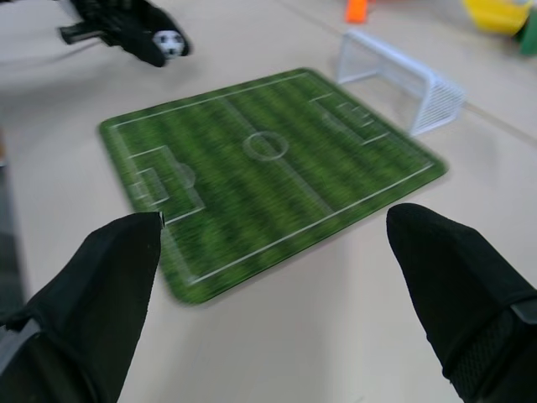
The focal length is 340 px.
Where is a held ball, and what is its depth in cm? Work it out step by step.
Position in the image: (169, 41)
Edge pixels: (162, 31), (180, 55)
Size in pixels = sqrt((180 - 162)^2 + (55 - 31)^2) = 30 px
True size ≈ 2.5 cm
Depth = focal length * true size / size in pixels = 340 * 2.5 / 30 = 28.3 cm
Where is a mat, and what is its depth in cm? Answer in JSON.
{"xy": [269, 169], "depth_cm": 27.1}
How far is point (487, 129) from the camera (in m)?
0.323
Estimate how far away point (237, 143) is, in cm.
29.3
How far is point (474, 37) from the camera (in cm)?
47.7
